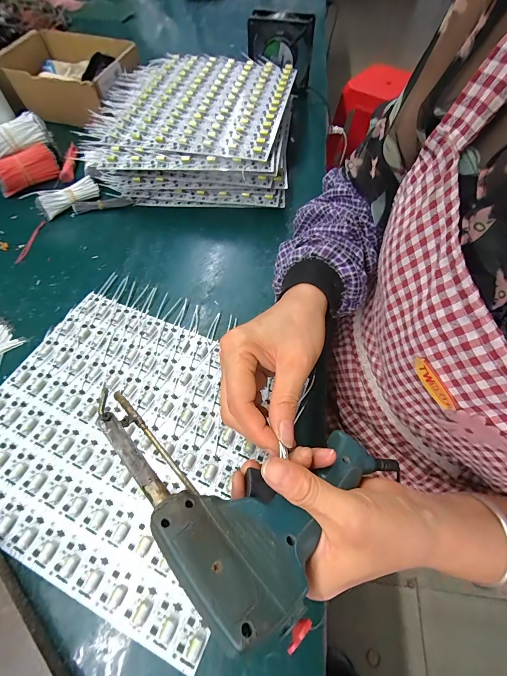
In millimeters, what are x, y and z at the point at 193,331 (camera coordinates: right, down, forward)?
(-69, -7, 360)

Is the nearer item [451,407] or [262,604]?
[262,604]

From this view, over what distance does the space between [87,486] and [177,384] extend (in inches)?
4.62

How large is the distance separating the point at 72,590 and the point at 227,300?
300 millimetres

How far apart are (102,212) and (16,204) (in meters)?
0.14

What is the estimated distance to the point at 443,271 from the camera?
199 millimetres

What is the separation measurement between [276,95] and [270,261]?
0.30m

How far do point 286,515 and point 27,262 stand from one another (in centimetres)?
45.3

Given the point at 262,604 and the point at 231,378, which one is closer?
the point at 262,604

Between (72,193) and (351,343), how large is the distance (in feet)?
1.54

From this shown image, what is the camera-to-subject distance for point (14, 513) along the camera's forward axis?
264 millimetres

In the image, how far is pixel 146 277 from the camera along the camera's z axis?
40.9 cm

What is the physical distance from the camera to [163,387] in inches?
12.70

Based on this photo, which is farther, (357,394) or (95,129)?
(95,129)

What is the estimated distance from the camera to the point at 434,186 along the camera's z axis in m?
0.21

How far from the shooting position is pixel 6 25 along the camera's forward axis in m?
0.64

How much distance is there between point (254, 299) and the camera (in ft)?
1.27

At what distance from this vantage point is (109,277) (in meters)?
0.41

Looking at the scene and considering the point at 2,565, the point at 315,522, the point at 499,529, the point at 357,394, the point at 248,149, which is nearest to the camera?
the point at 315,522

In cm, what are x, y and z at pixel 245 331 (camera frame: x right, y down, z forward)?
(-0.6, -0.5, 22.3)

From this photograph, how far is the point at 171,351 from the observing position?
1.132ft

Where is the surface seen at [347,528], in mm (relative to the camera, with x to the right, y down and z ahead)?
(53, 108, 177)

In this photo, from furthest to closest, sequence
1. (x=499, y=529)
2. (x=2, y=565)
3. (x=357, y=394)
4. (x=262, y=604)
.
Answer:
1. (x=357, y=394)
2. (x=2, y=565)
3. (x=499, y=529)
4. (x=262, y=604)
